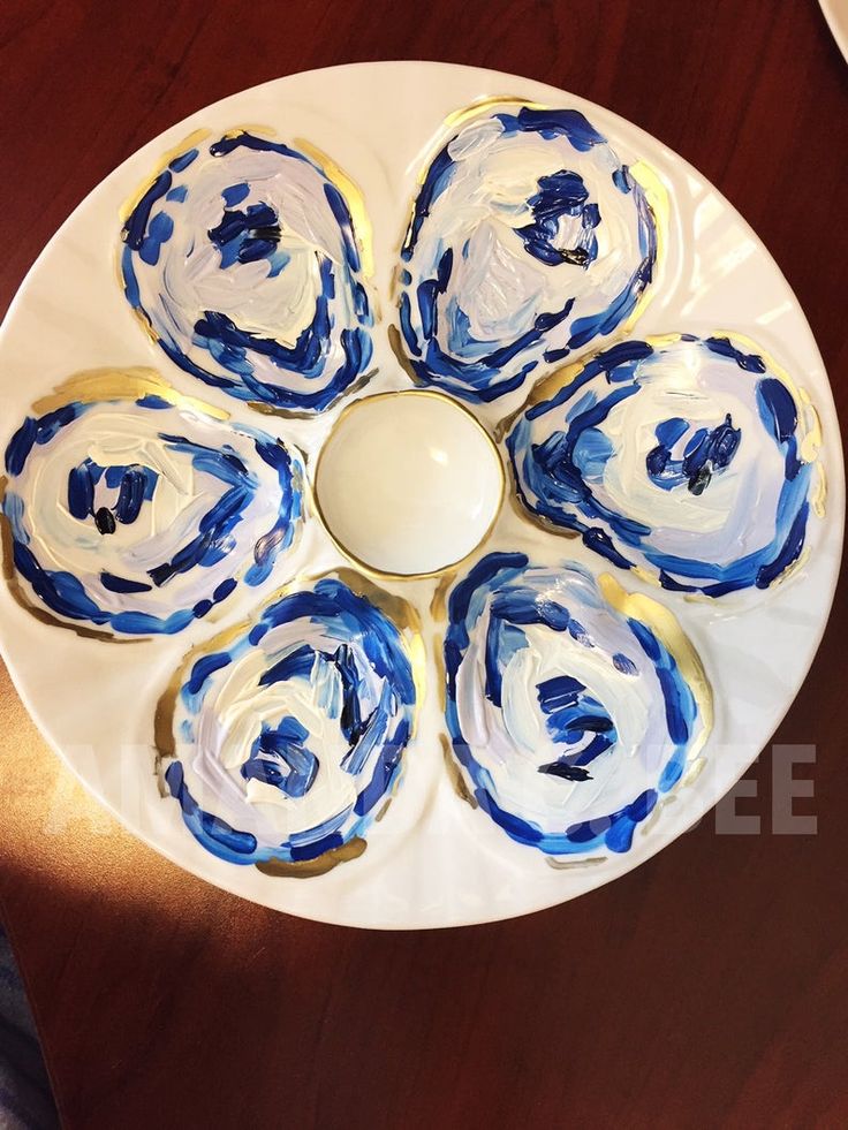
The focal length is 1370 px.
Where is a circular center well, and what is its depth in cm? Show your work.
Position in the image: (408, 483)
Opposite edges: (318, 467), (500, 499)
Size in the image = √((500 − 318)² + (499 − 467)²) = 185 px
True size ≈ 5.4 cm
Depth = focal length × true size ÷ size in the image = 1370 × 5.4 ÷ 185 = 40.0 cm
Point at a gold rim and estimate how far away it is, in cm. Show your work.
Position in the image: (448, 563)
Opposite edges: (393, 579), (425, 388)
Size in the image = √((425 − 393)² + (579 − 388)²) = 194 px
True size ≈ 5.5 cm
Depth = focal length × true size ÷ size in the image = 1370 × 5.5 ÷ 194 = 38.8 cm
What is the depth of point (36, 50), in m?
0.420
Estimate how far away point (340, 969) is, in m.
0.424
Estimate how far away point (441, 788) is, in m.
0.385
